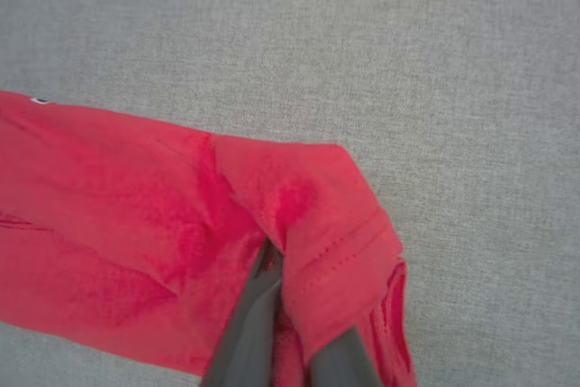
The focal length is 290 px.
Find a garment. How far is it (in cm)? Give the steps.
Location: (98, 243)
Edge pixels: (139, 360), (185, 128)
Span in pixels = sqrt((185 - 139)^2 + (360 - 128)^2) = 237 px
Physical span: about 13.4 cm
Depth = focal length * physical span / span in pixels = 290 * 13.4 / 237 = 16.4 cm
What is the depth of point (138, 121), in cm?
16.1
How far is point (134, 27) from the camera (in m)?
0.169
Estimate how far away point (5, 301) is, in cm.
17.7
